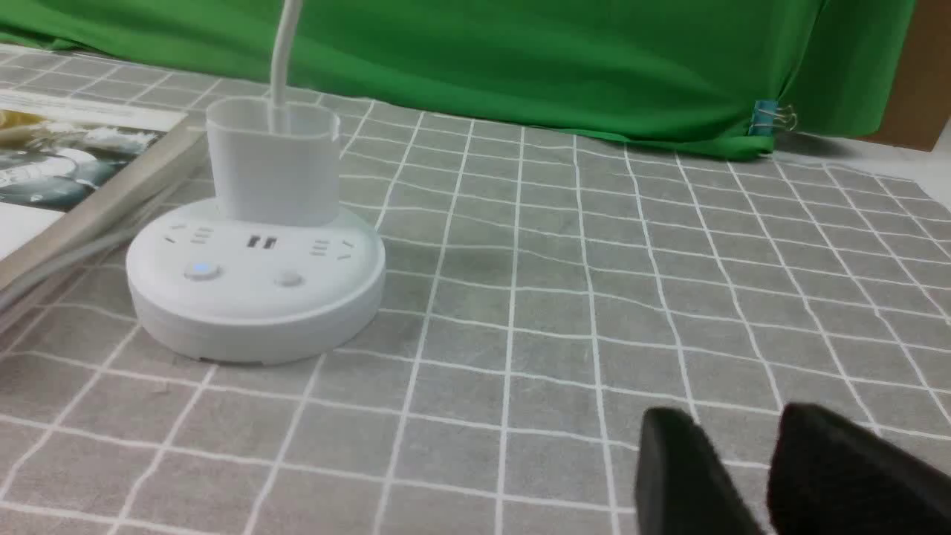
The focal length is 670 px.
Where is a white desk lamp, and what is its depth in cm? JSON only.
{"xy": [257, 290], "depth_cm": 34.4}
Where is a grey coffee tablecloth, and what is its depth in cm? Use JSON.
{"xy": [520, 334], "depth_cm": 39.5}
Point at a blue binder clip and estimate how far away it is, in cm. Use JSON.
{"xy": [770, 118], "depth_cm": 65.9}
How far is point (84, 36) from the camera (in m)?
0.67
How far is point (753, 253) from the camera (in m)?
0.52
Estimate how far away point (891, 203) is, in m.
0.63
